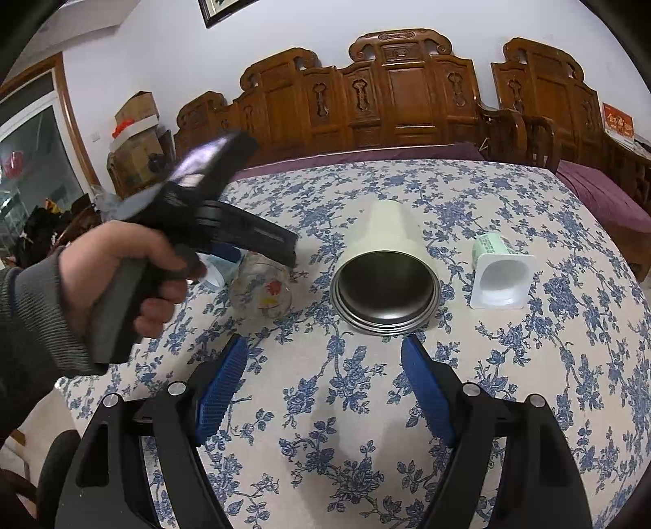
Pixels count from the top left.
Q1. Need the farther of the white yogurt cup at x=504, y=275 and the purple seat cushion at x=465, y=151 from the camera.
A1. purple seat cushion

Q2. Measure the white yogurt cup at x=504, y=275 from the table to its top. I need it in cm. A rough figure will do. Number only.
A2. 6

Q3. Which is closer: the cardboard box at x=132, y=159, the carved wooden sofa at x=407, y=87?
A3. carved wooden sofa

